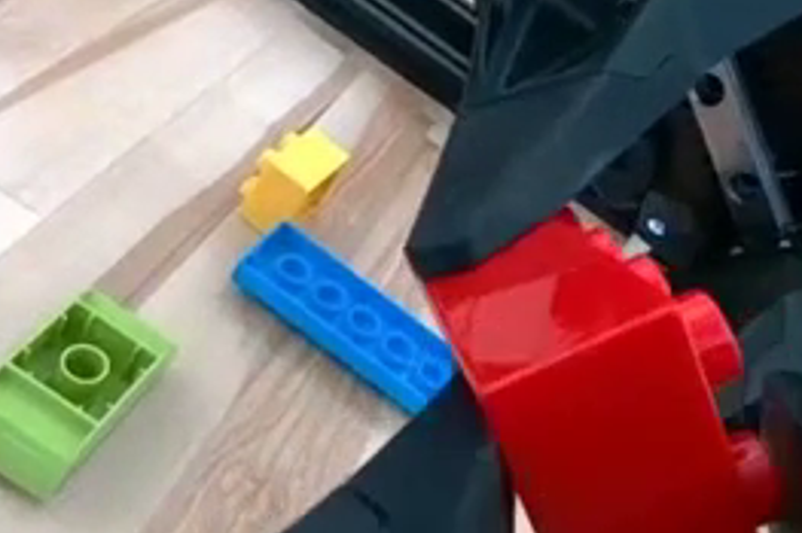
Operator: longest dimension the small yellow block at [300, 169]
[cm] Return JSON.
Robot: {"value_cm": 4.6}
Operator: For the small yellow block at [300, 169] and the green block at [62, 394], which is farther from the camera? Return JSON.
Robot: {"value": "small yellow block"}
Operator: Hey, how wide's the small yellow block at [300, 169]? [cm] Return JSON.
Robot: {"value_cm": 2.9}
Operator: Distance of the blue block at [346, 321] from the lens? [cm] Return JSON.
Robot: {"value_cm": 36.2}
